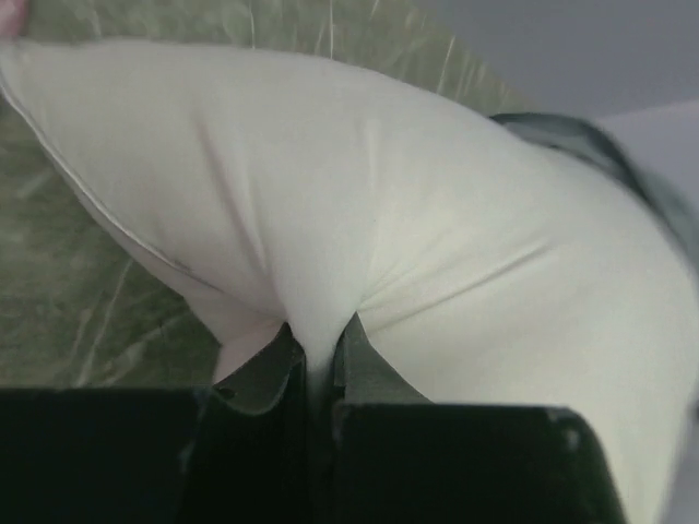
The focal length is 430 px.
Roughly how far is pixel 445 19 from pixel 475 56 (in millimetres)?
103

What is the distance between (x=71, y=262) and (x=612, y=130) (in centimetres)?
90.4

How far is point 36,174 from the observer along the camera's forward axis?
0.27 meters

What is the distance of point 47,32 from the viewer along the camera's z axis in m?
0.28

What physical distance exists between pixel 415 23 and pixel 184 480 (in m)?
0.62

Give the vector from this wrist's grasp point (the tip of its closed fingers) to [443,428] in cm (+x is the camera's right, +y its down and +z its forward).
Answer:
(1.3, -0.5, -11.7)

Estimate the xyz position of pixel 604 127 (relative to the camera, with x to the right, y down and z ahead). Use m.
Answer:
(0.496, -0.266, 0.817)

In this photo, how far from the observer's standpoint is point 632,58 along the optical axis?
0.62m

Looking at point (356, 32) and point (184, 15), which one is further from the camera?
point (356, 32)

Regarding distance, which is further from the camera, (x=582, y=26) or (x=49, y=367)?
(x=582, y=26)

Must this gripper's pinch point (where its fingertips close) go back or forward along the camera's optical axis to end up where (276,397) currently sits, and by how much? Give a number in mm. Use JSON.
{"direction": "back", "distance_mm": 77}

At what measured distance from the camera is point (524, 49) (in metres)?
0.63

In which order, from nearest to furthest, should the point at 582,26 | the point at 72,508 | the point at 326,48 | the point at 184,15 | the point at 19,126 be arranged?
the point at 72,508
the point at 19,126
the point at 184,15
the point at 326,48
the point at 582,26

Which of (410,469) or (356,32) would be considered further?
(356,32)

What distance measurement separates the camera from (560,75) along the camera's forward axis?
69.0 cm

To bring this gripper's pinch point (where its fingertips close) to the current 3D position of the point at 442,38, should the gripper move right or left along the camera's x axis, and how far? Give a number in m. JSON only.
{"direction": "right", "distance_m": 0.140}

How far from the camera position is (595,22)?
556mm

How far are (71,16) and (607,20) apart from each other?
1.988ft

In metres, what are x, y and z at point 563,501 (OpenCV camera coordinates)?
(0.015, 0.016, 0.029)

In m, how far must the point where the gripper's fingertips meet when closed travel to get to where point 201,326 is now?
0.24

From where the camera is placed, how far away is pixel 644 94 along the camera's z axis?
0.72 meters

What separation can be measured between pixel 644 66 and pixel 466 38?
280 millimetres

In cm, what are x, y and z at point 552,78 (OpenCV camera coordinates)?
(33.8, -30.9, 70.0)

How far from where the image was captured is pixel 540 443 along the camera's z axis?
0.103 feet

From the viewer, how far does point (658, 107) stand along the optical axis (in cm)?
75.7

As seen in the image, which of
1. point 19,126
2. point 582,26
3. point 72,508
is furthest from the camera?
point 582,26
